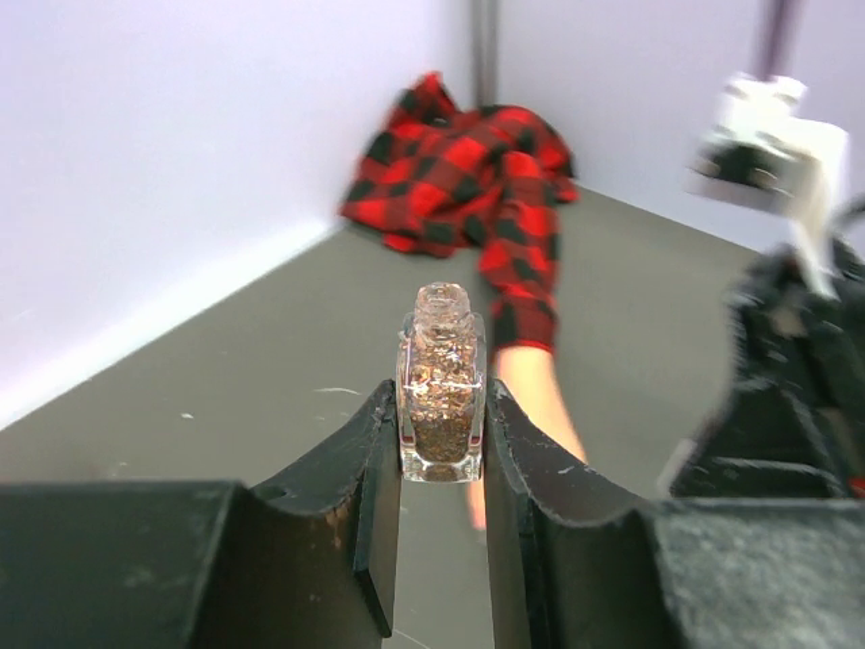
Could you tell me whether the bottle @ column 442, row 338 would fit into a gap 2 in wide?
yep

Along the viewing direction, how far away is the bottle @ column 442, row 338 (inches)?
5 in

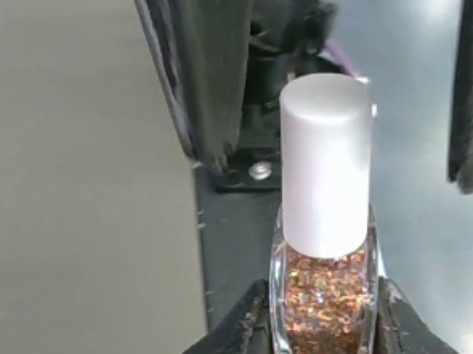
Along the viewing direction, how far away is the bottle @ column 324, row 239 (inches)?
4 in

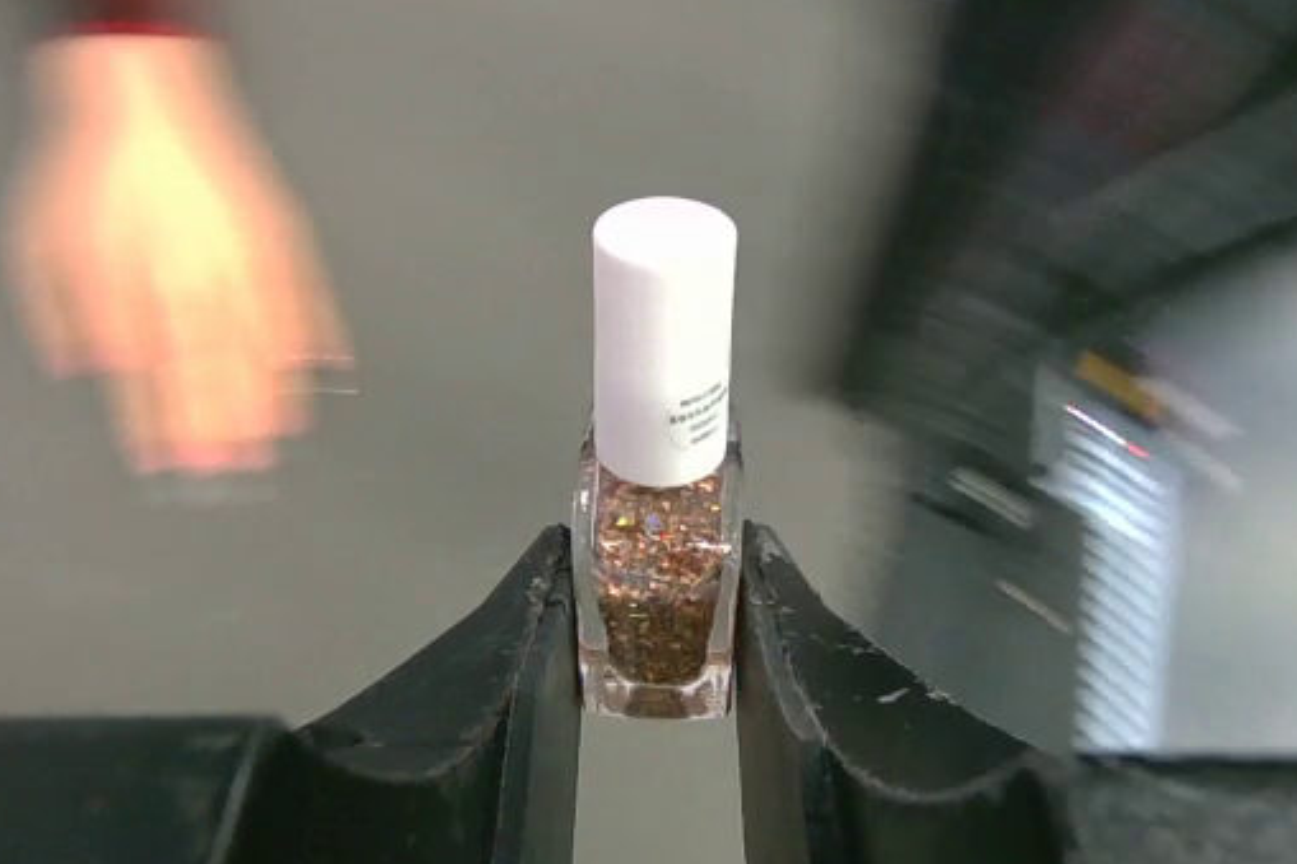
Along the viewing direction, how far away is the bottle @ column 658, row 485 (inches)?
5 in

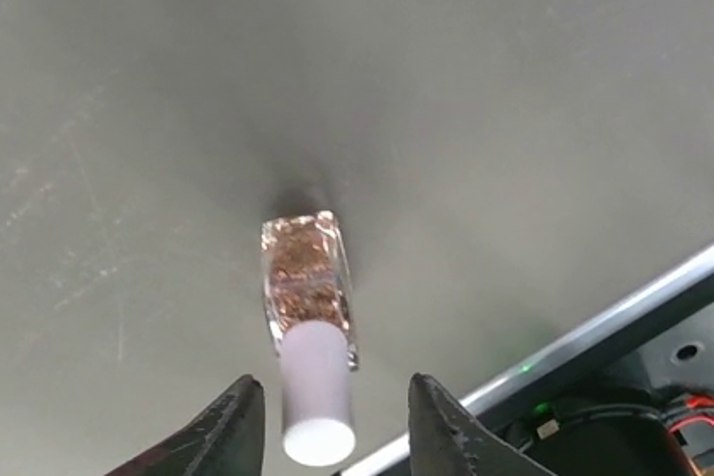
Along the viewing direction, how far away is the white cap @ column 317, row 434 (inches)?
5 in

